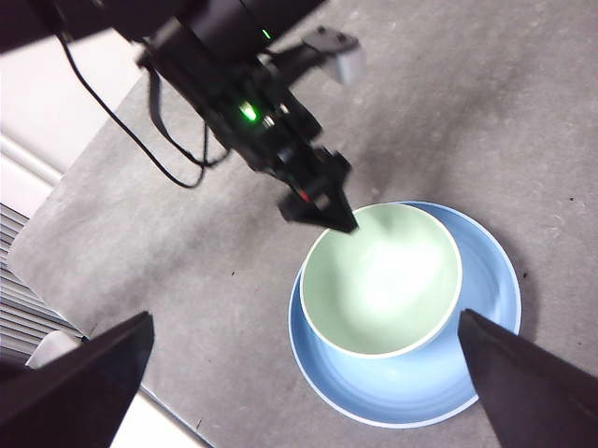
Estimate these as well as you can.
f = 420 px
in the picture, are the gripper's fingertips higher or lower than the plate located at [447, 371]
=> higher
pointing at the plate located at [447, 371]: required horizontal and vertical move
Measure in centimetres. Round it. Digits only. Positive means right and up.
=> [11, -16]
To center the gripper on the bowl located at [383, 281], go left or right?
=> right
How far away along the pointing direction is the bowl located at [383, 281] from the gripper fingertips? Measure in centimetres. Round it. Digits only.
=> 25
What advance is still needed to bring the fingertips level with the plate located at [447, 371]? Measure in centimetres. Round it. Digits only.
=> 17
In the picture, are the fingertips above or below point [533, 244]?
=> below
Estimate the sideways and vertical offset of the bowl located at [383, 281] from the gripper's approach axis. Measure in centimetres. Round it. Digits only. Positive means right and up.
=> [7, -12]
